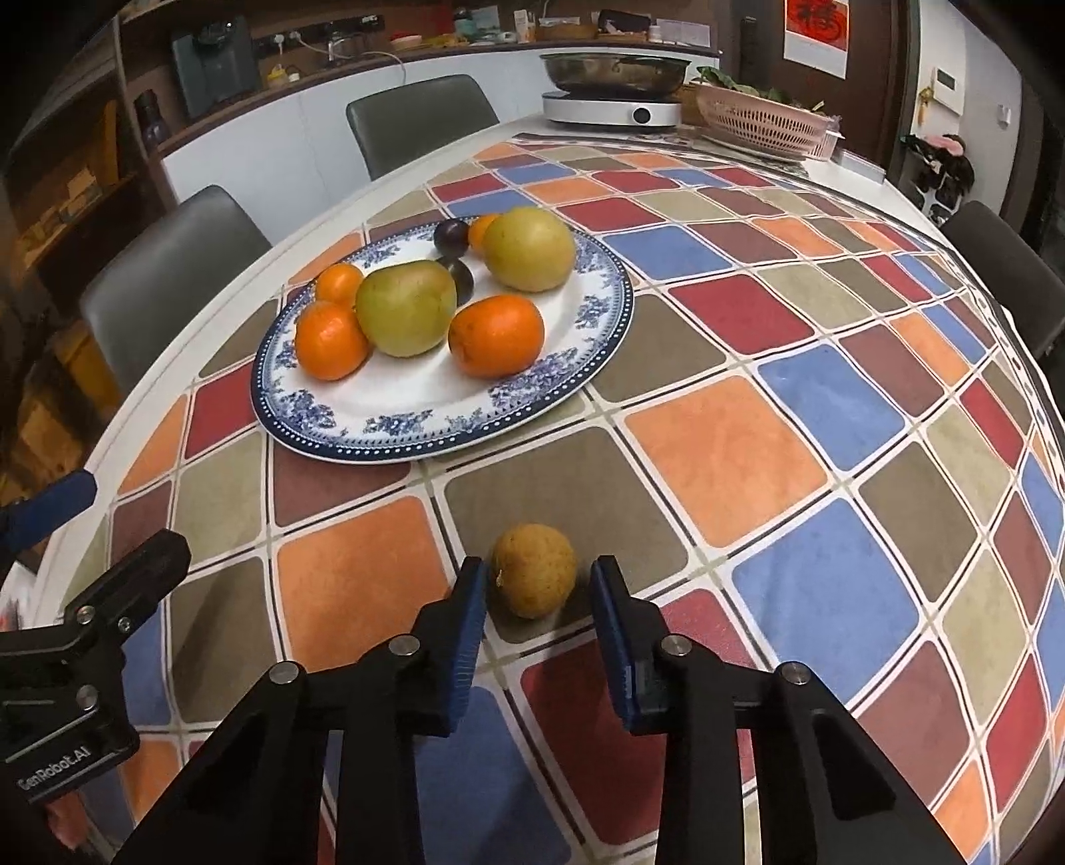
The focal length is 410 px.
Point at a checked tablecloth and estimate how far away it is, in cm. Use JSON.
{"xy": [726, 460], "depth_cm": 15.0}
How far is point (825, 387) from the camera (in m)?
0.168
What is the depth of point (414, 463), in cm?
16.1
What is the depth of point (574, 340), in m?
0.179
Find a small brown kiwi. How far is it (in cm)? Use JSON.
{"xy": [534, 579], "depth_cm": 10.9}
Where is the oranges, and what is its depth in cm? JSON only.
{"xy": [496, 337], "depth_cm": 15.5}
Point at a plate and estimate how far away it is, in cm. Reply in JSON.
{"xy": [426, 426], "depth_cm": 15.6}
